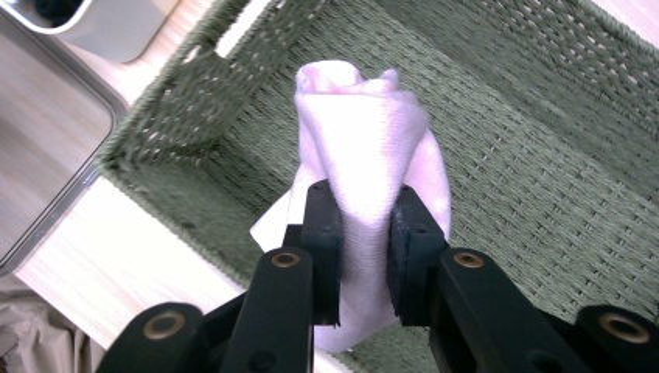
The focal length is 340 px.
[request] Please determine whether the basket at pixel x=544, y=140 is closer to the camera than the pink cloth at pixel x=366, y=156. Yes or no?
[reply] No.
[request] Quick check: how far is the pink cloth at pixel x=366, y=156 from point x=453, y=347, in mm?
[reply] 48 millimeters.
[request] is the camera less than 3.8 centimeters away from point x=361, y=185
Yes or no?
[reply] No.
